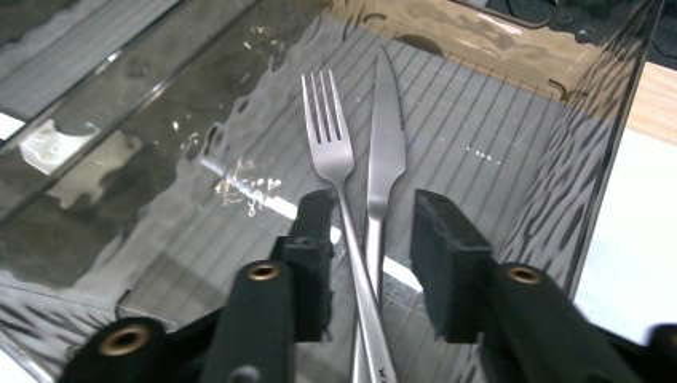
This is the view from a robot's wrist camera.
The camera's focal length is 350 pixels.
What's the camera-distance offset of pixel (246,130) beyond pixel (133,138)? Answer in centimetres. The distance from the camera to pixel (246,130) exceeds that to pixel (133,138) by 6.3cm.
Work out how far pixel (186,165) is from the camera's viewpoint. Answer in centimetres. From the viewpoint of this photo, pixel (186,165) is 16.2cm away.
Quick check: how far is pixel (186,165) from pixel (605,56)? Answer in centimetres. The estimated distance from pixel (605,56) to pixel (186,165) is 22.4cm.
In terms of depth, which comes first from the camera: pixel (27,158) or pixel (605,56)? In this photo, of pixel (27,158) and pixel (605,56), the one closer to the camera is pixel (27,158).
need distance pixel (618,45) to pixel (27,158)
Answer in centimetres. The vector from pixel (618,45) to pixel (27,158) has a length of 26.3cm.
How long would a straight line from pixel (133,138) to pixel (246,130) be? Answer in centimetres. Going straight from pixel (133,138) to pixel (246,130) covers 6.9cm.
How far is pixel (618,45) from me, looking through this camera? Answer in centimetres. Along the camera's viewing axis, pixel (618,45) is 17.6cm out.
